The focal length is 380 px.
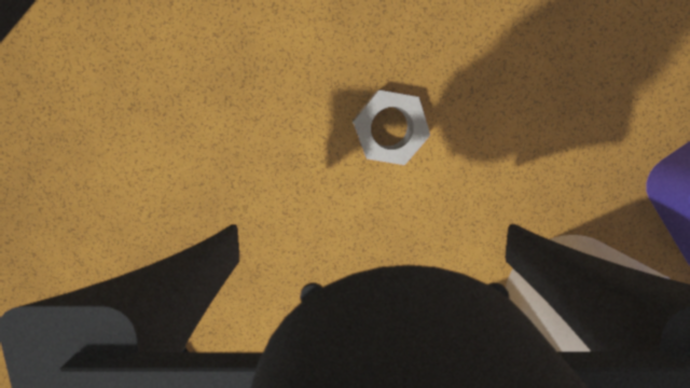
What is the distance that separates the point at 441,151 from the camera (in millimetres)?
240

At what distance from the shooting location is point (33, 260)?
25.1 cm

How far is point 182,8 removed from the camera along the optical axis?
0.716 ft

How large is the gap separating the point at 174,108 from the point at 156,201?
2.36 inches

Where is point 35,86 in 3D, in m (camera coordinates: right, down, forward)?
(-0.184, -0.064, 0.227)

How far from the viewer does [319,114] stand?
233 mm

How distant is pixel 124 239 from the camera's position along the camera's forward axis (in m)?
0.249

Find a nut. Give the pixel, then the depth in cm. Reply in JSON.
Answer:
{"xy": [411, 136], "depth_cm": 21.8}

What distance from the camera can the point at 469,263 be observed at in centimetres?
25.7

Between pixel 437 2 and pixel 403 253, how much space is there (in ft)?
0.507

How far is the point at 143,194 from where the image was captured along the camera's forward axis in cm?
24.3

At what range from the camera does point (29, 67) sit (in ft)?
0.735

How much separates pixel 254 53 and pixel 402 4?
9.0cm

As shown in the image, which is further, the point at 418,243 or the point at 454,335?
the point at 418,243

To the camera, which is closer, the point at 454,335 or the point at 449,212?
the point at 454,335

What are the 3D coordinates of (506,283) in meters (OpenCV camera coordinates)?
(0.110, 0.061, 0.261)

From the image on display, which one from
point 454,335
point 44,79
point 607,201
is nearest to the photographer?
point 454,335

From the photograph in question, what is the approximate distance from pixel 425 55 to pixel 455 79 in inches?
0.91
